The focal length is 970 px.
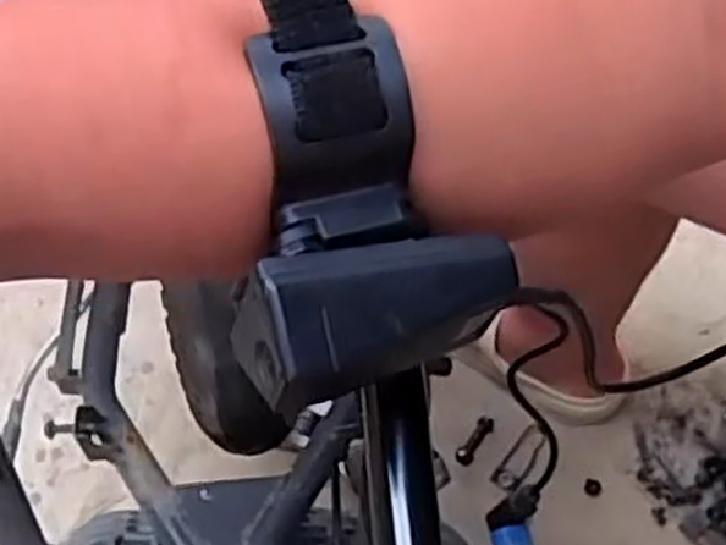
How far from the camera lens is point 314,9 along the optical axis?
0.234m

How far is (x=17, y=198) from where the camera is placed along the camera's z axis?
21.4 centimetres

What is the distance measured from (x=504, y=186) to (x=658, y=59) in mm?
53

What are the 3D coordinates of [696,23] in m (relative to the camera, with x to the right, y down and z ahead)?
(0.088, -0.066, 0.264)

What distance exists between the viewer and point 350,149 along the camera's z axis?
9.15 inches

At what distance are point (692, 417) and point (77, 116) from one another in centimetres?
81.0

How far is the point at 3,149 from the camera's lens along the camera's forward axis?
0.682 ft

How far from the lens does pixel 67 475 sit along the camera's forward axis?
0.941m

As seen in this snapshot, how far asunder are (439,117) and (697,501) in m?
0.725

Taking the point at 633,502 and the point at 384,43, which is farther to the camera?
the point at 633,502

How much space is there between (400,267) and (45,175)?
0.277 feet

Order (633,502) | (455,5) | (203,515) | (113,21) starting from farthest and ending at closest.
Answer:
1. (633,502)
2. (203,515)
3. (455,5)
4. (113,21)

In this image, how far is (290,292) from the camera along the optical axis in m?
0.223

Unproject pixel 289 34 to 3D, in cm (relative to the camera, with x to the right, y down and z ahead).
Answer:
(-1.7, -5.6, 23.1)

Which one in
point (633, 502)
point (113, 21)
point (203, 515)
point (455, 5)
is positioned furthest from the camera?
point (633, 502)

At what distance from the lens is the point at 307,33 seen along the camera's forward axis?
231 mm

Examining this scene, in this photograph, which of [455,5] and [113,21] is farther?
[455,5]

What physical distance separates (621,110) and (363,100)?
0.079 meters

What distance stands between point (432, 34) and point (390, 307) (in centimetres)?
6.8

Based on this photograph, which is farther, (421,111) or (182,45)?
(421,111)

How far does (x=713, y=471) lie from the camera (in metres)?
0.885

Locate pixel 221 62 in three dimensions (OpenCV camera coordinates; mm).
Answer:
(-33, -48, 227)

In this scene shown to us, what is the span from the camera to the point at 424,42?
0.242 m
